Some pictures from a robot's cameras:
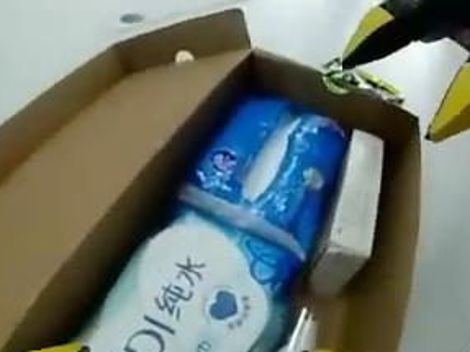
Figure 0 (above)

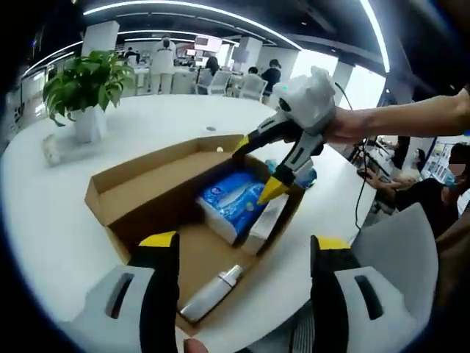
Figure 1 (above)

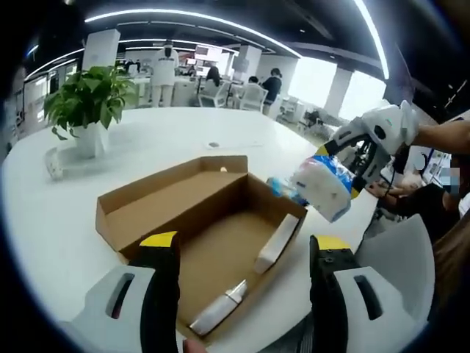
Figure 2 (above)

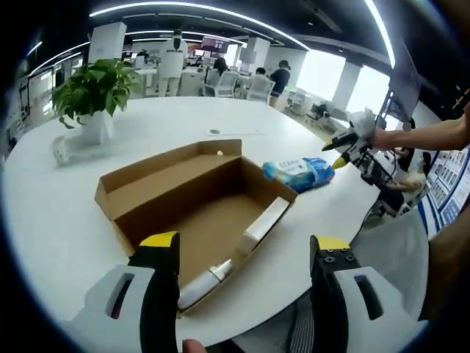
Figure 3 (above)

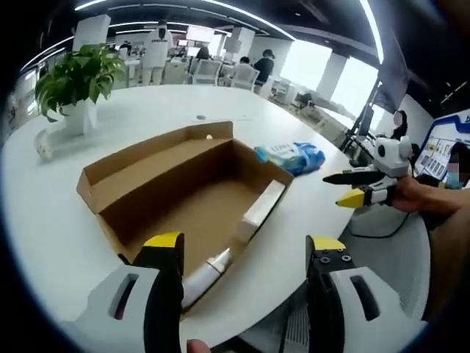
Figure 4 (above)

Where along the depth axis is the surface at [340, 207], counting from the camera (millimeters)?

~399 millimeters

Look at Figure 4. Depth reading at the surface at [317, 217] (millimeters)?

~345 millimeters

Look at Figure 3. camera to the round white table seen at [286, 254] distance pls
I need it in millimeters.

~277 millimeters

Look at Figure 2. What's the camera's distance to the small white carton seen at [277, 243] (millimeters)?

~235 millimeters

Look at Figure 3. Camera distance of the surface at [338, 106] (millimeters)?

~4060 millimeters

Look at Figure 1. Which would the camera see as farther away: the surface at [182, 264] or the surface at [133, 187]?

The surface at [133, 187]

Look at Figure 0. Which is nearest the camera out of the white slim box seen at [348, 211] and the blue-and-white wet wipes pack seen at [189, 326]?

The blue-and-white wet wipes pack

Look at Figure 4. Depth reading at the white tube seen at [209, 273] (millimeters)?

~173 millimeters

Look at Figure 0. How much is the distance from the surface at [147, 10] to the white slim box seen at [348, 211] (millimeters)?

~475 millimeters

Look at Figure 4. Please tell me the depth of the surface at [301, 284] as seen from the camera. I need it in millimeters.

~210 millimeters

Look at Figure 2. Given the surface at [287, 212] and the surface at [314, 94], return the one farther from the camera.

The surface at [314, 94]

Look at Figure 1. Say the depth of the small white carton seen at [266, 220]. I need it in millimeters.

~233 millimeters

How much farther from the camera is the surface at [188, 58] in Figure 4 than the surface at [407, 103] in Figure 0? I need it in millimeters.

2061 millimeters

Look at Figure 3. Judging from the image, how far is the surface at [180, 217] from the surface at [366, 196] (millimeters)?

~712 millimeters

